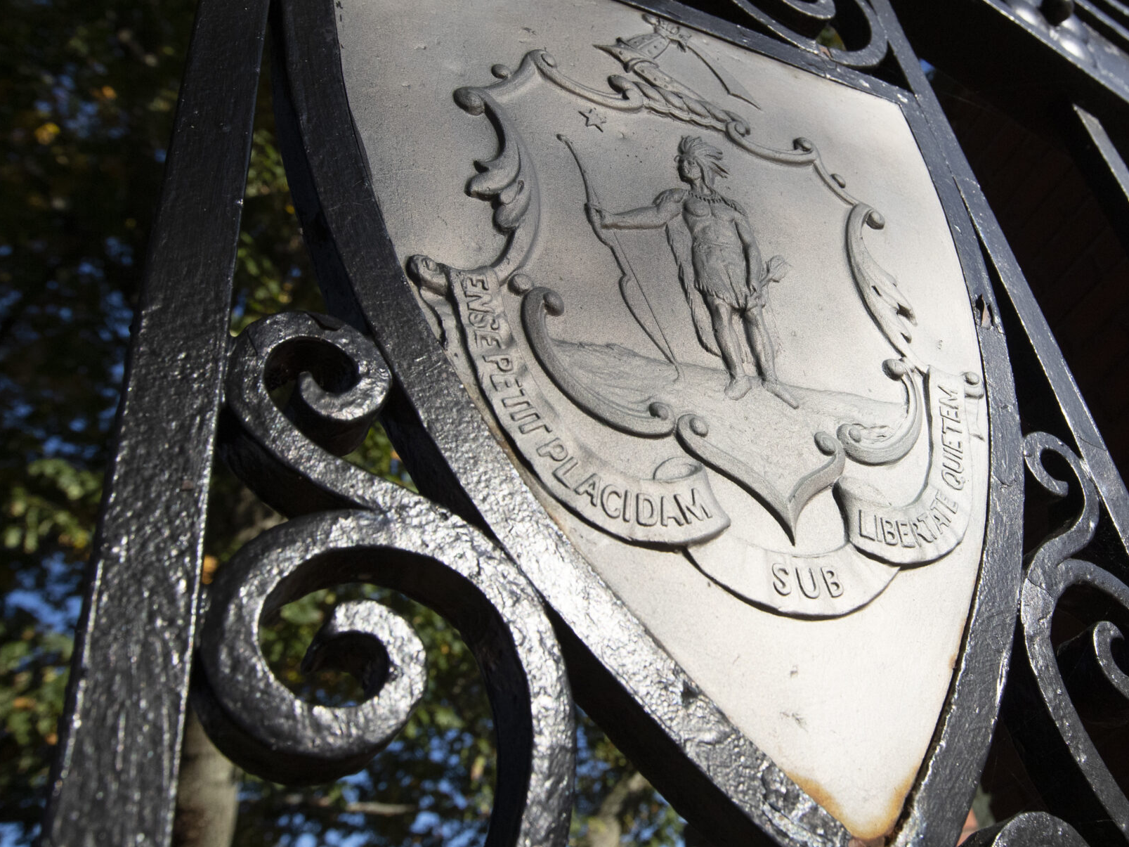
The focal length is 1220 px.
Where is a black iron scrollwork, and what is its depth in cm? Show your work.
Position in the image: (1106, 634)
Edges: (1034, 432), (1124, 717)
Size in the image = sqrt((1124 - 1034)**2 + (717 - 432)**2) = 299 px
Physical size ~ 16.9 cm
Depth = focal length * physical size / size in the image = 1220 * 16.9 / 299 = 69.0 cm
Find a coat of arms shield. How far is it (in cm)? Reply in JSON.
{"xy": [690, 333], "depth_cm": 67.5}
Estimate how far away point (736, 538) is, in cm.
60.4
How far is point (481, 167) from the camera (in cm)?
66.2
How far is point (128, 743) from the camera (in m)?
0.430
